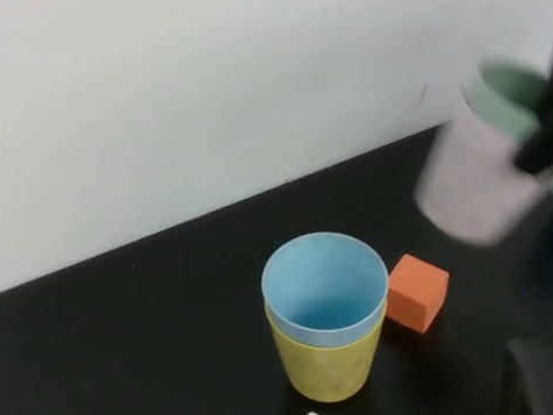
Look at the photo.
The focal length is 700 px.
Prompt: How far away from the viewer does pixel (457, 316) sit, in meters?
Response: about 0.543 meters

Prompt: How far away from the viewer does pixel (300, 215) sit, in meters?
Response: about 0.639 meters

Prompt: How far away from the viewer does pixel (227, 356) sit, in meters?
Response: about 0.532 meters

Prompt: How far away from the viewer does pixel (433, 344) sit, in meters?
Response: about 0.526 meters

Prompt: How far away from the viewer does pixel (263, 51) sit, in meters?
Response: about 0.564 meters

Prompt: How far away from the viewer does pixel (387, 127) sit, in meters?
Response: about 0.689 meters

